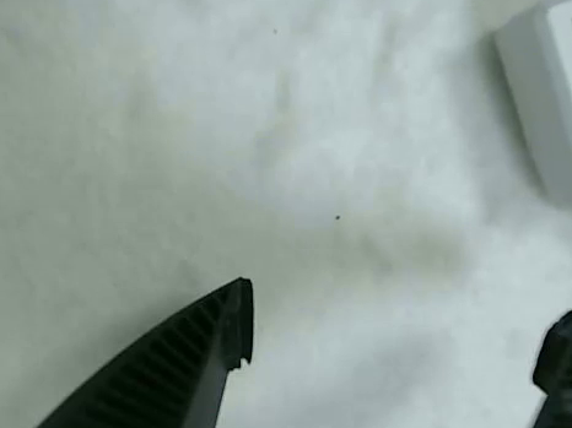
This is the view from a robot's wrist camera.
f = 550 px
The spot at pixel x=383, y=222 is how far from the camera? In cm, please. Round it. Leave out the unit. 14
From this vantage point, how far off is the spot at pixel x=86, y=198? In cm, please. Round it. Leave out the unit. 14
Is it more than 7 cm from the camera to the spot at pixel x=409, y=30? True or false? true
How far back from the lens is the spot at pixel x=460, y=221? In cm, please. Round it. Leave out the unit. 15
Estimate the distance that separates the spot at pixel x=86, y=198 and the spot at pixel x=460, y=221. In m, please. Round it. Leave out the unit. 0.10
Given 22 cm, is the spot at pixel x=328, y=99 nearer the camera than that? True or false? true
